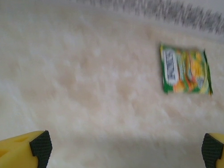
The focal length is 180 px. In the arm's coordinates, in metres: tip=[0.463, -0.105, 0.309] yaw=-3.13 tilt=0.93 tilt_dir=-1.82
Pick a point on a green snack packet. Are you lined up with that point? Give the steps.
Green snack packet: at (185, 69)
Going straight down, the gripper lands at: (76, 152)
Offset right in the image ≈ 0.248 m
Offset up in the image ≈ 0.201 m
Image right, in the arm's axes = (cos(yaw), sin(yaw)) = (cos(-3.13), sin(-3.13)) = (-1.000, -0.012)
Image up, in the arm's axes = (-sin(yaw), cos(yaw)) = (0.012, -1.000)
Move = offset right × image right + offset up × image up = 0.248 × (-1.000, -0.012) + 0.201 × (0.012, -1.000) = (-0.246, -0.204) m
New position = tip + move = (0.463, -0.105) + (-0.246, -0.204) = (0.217, -0.309) m
Distance to move = √((-0.246)² + (-0.204)²) = 0.320 m
Lined up (within 0.02 m)? 0.320 ≥ 0.02, so no
